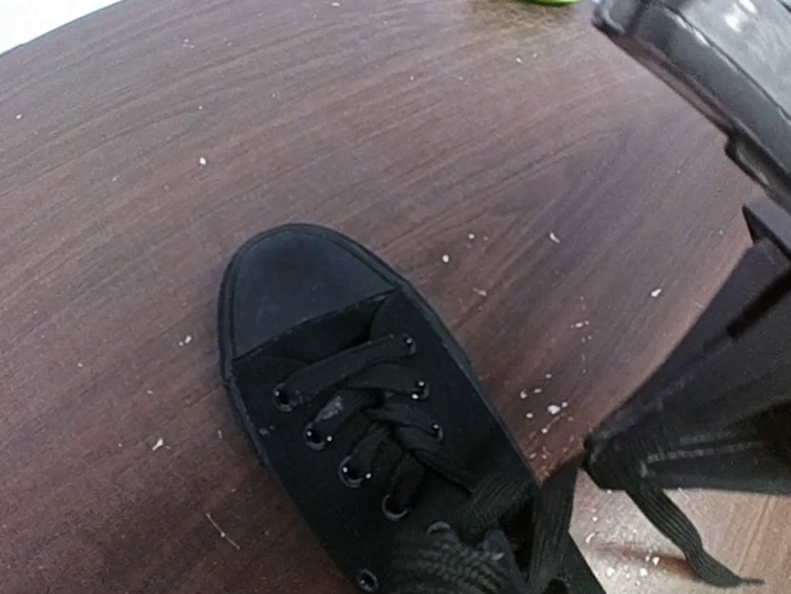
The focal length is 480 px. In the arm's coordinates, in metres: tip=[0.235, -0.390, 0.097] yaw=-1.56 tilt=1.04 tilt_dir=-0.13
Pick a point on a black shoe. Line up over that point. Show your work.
Black shoe: at (363, 407)
Going straight down, the gripper lands at: (417, 567)
Error right in the picture ~ -0.026 m
Error up in the picture ~ 0.046 m
Picture right, in the arm's axes = (cos(yaw), sin(yaw)) = (cos(-1.56), sin(-1.56)) = (0.011, -1.000)
Picture up, in the arm's axes = (-sin(yaw), cos(yaw)) = (1.000, 0.011)
Move = error right * picture right + error up * picture up = -0.026 * (0.011, -1.000) + 0.046 * (1.000, 0.011) = (0.046, 0.027) m
Goal = tip + move = (0.235, -0.390) + (0.046, 0.027) = (0.281, -0.363) m
Distance to move = sqrt(0.046**2 + 0.027**2) = 0.053 m
Lined up before the move (within 0.02 m)? 0.053 >= 0.02, so no
